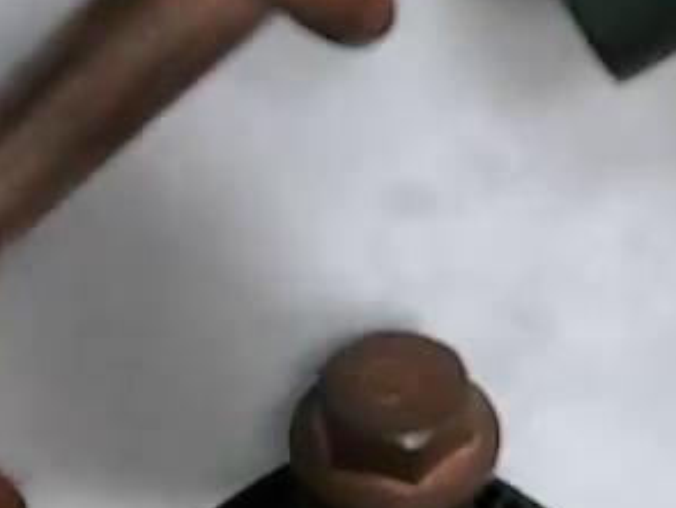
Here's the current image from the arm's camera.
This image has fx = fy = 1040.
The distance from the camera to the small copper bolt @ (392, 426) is four inches.
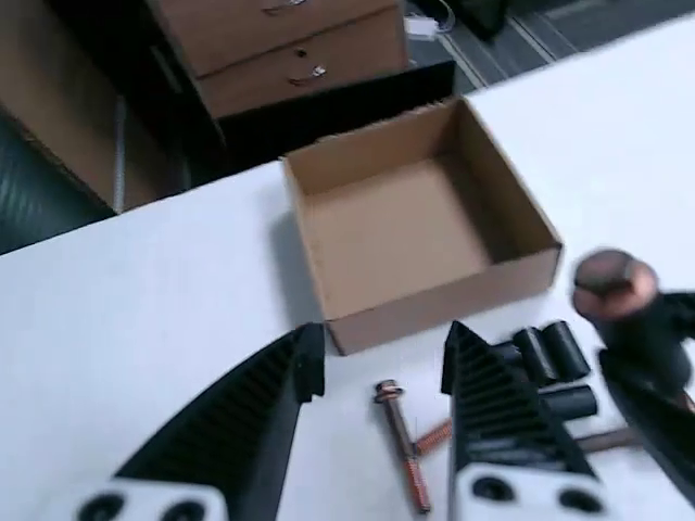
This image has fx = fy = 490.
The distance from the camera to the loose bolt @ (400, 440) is eleven inches.
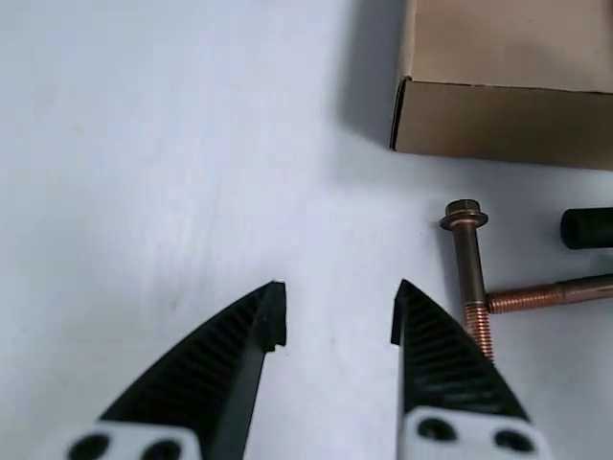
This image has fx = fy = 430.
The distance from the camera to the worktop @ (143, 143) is ten inches.
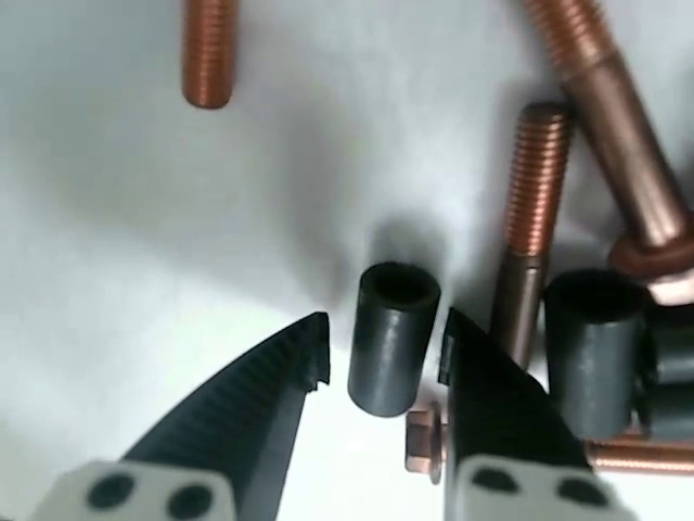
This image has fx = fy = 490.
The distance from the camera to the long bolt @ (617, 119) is four inches.
